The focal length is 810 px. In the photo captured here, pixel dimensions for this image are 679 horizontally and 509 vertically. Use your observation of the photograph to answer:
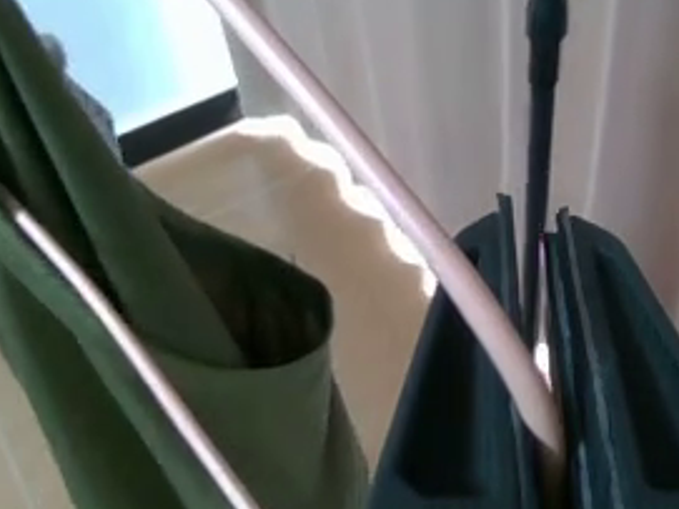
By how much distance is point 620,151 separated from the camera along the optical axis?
85.5cm

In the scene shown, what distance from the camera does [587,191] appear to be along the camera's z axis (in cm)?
94.9

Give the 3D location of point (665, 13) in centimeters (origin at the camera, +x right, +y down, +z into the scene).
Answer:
(28.7, -21.3, 69.0)

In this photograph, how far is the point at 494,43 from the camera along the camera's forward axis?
38.51 inches

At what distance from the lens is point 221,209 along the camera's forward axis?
1.664 metres

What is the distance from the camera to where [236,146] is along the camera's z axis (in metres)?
1.773

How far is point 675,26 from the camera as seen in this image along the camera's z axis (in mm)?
684

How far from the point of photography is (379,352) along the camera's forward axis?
1352 millimetres

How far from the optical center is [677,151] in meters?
0.773

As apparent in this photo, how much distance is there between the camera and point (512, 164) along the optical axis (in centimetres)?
111.8
